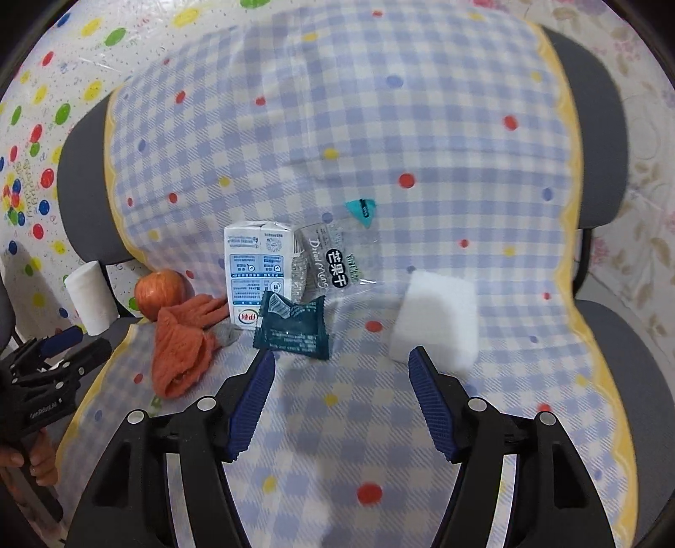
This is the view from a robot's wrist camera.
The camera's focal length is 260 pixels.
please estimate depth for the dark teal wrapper 22 cm.
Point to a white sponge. (434, 312)
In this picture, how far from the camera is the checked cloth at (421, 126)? 19 cm.
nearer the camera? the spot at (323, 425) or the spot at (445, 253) The spot at (323, 425).
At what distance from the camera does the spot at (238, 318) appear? 25 cm.
